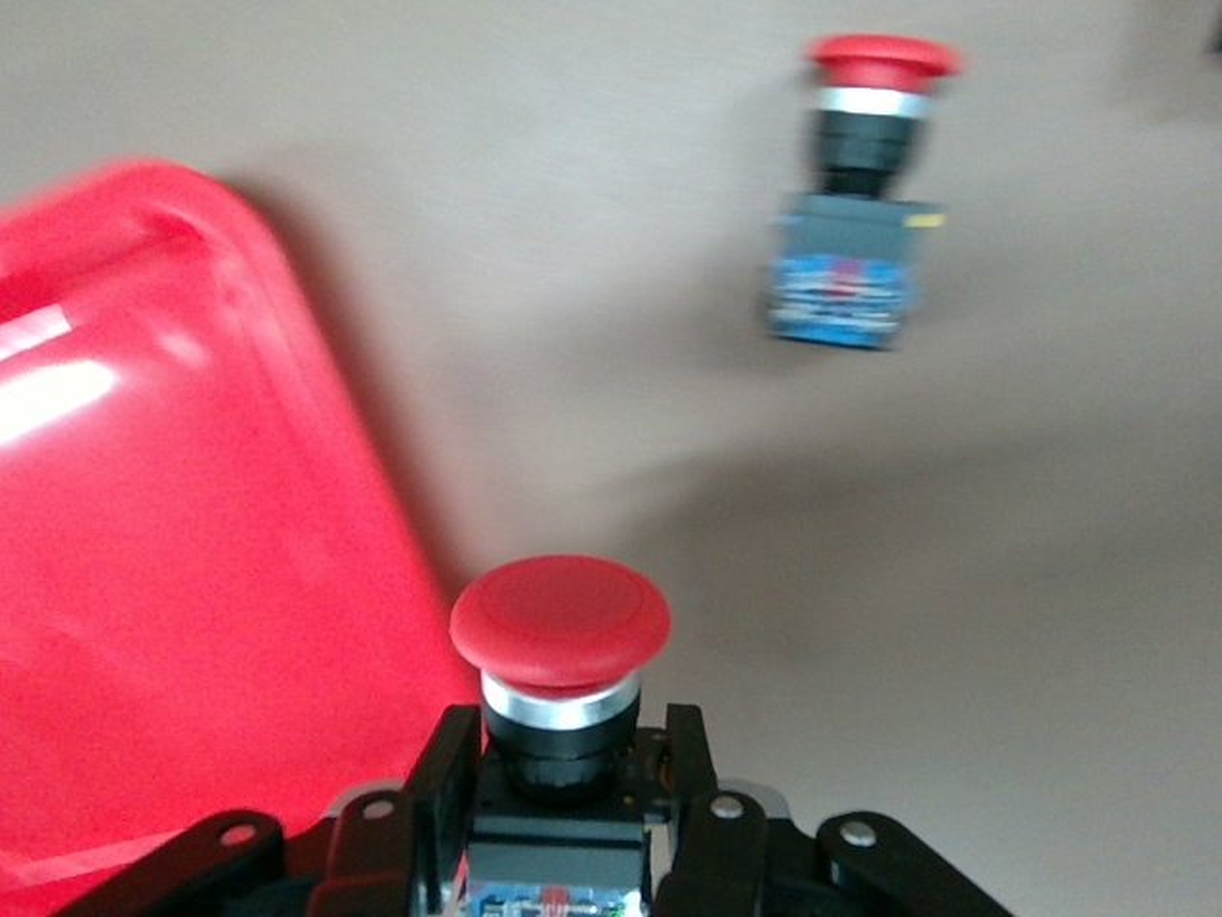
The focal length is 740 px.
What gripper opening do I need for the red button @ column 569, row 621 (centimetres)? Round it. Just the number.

4

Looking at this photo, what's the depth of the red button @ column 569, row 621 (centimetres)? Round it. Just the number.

13

